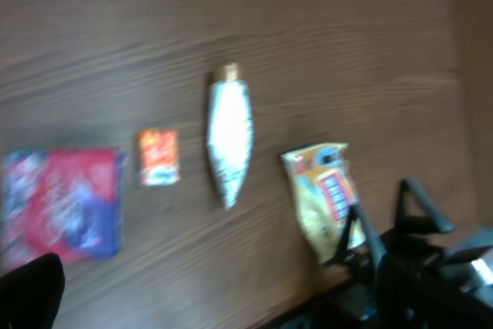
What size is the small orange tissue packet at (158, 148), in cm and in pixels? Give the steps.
True size: about 7.7 cm
Edges: (157, 129), (160, 185)
Size in the image = sqrt((160 - 157)^2 + (185 - 129)^2) = 56 px
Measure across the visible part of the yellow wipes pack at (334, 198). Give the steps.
True size: about 11.0 cm
Edges: (297, 209), (355, 193)
Size in the image = sqrt((355 - 297)^2 + (209 - 193)^2) = 60 px
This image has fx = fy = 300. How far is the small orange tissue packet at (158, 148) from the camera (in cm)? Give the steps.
Distance from the camera = focal length * true size / size in the image = 300 * 7.7 / 56 = 41.2 cm
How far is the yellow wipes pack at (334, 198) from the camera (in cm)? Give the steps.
Distance from the camera = focal length * true size / size in the image = 300 * 11.0 / 60 = 55.0 cm
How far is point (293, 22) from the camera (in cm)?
53.5
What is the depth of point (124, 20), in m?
0.417
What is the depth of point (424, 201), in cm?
37.7
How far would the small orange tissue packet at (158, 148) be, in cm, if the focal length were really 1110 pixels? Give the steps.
Distance from the camera = focal length * true size / size in the image = 1110 * 7.7 / 56 = 152.6 cm
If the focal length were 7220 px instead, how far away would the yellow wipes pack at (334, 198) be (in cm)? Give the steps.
Distance from the camera = focal length * true size / size in the image = 7220 * 11.0 / 60 = 1323.7 cm
